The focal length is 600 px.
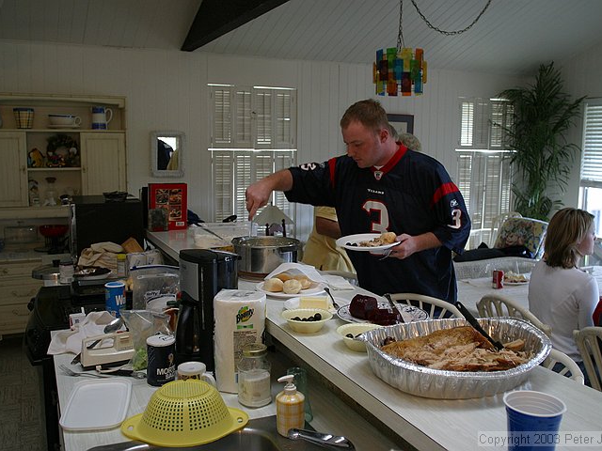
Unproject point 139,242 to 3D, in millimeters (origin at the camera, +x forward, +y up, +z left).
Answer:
(3709, -107, 992)

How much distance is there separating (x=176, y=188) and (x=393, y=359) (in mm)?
2882

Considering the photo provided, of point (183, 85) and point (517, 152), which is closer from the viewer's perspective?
point (183, 85)

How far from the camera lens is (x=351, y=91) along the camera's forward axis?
6.25m

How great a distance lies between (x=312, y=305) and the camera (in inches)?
75.7

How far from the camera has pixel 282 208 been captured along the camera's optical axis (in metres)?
6.06

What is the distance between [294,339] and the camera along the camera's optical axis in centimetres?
167

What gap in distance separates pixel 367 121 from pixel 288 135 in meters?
3.58

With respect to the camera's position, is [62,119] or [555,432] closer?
[555,432]

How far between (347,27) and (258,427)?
468 centimetres

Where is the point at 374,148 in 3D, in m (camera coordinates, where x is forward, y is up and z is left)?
(2.55, 0.33, -0.31)

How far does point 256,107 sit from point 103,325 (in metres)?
3.89

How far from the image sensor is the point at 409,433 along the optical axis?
1.14m

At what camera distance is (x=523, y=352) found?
53.4 inches

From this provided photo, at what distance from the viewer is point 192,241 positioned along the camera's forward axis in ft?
11.1

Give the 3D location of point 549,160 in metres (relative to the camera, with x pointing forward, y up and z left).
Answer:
(6.94, 0.76, -2.88)

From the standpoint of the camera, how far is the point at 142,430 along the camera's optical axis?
1516 millimetres

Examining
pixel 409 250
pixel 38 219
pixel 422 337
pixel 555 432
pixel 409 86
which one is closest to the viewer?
pixel 555 432

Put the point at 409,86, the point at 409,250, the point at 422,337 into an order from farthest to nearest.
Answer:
the point at 409,86 → the point at 409,250 → the point at 422,337

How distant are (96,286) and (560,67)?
6.19 m

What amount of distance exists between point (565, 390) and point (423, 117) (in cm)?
565

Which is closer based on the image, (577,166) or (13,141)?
(13,141)

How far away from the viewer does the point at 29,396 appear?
4.11m
